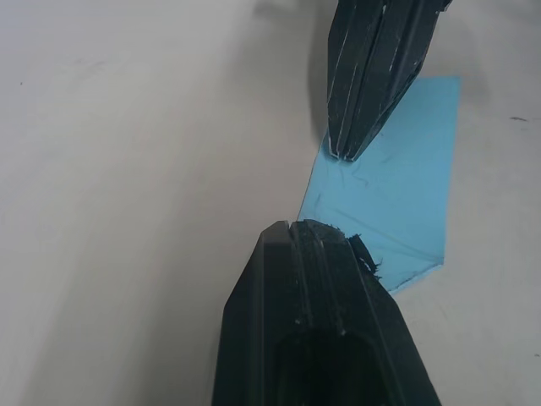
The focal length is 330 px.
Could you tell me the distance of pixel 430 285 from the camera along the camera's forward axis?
8.9cm

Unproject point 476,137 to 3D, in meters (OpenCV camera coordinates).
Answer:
(0.071, -0.022, 0.114)

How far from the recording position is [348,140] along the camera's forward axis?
10.4 centimetres

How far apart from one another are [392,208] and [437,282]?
0.03 metres

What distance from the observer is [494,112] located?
0.12 metres

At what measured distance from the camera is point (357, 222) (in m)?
0.10

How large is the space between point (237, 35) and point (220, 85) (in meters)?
0.03

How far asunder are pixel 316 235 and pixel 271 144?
5.1 cm

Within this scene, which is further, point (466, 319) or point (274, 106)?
point (274, 106)

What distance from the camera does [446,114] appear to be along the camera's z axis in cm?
11.8

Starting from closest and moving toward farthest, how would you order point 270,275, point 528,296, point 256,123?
point 270,275 → point 528,296 → point 256,123

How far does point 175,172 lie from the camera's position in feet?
0.36

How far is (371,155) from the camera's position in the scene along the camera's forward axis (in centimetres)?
11.1

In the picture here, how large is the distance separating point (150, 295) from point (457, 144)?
0.11m

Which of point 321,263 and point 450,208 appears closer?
point 321,263

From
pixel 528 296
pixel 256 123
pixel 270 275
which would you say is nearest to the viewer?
pixel 270 275

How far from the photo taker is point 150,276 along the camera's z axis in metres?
0.09

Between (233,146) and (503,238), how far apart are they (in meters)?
0.09

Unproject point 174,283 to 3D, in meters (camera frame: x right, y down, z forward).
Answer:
(-0.027, 0.023, 0.092)

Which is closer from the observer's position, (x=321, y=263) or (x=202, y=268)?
(x=321, y=263)

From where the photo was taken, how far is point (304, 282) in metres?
0.06

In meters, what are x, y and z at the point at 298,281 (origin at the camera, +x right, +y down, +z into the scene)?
(0.005, 0.015, 0.063)

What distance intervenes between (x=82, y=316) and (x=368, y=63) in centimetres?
10.9
